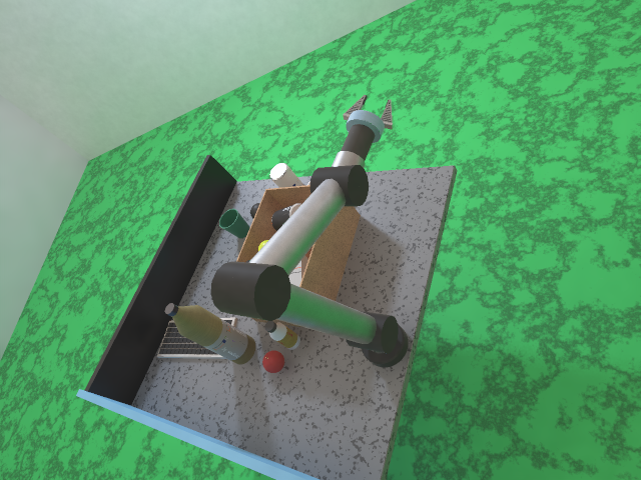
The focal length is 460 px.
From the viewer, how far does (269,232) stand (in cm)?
145.5

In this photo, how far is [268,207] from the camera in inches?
57.14

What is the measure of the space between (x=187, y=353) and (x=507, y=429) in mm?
1126

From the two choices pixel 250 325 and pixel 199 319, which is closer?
pixel 199 319

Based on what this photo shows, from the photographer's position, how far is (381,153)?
2636mm

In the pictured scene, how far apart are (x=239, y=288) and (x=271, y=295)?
0.168 ft

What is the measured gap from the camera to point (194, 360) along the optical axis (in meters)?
1.448

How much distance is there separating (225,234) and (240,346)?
1.765 feet

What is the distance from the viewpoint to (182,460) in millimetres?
2201

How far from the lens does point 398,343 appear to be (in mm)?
1097

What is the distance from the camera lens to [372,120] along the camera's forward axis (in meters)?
1.000

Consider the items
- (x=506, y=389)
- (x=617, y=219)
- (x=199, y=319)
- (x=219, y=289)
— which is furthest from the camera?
(x=617, y=219)

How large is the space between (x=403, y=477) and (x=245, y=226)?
1087 millimetres

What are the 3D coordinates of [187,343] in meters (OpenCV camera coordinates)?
(-0.431, 0.336, 1.479)

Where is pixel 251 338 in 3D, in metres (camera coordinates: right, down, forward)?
(-0.205, 0.295, 1.362)

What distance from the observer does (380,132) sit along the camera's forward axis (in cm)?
101.5

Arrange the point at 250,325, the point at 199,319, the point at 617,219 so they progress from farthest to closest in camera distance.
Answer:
1. the point at 617,219
2. the point at 250,325
3. the point at 199,319

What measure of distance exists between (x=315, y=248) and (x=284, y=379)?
1.212ft

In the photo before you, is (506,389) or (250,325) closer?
(250,325)

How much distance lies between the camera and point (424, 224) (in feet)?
4.216

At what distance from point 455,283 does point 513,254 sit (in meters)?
0.267

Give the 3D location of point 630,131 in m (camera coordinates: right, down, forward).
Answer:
(1.324, -0.464, 1.948)

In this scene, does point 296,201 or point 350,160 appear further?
point 296,201
